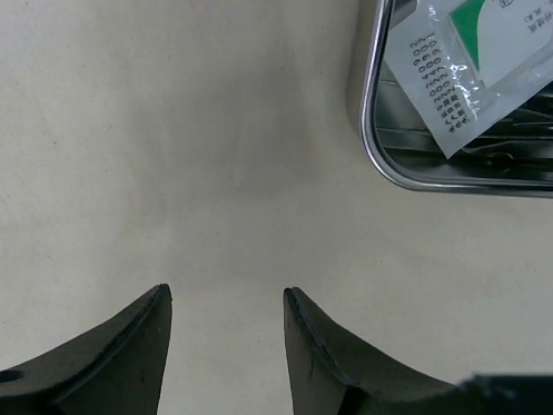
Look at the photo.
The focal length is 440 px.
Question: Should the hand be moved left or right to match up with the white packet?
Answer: Right.

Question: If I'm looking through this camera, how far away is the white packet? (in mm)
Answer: Around 178 mm.

